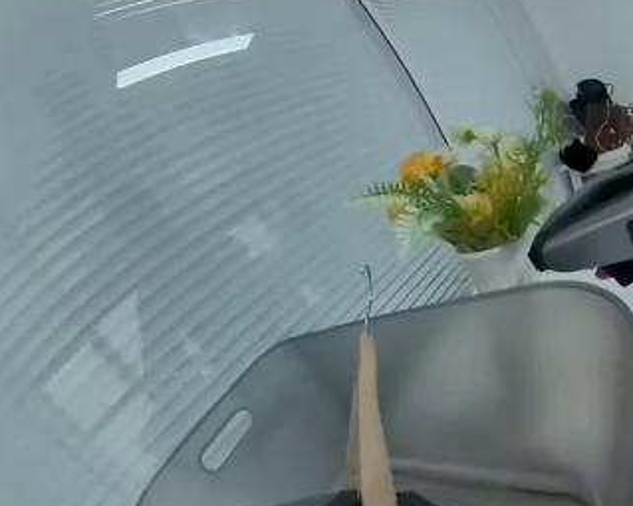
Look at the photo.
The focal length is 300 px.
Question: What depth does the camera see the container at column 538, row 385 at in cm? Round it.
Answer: Roughly 16 centimetres

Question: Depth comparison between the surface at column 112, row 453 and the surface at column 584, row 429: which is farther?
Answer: The surface at column 112, row 453

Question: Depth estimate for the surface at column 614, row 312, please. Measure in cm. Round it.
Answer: Roughly 10 centimetres

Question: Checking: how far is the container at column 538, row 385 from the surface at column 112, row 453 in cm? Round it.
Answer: Roughly 45 centimetres

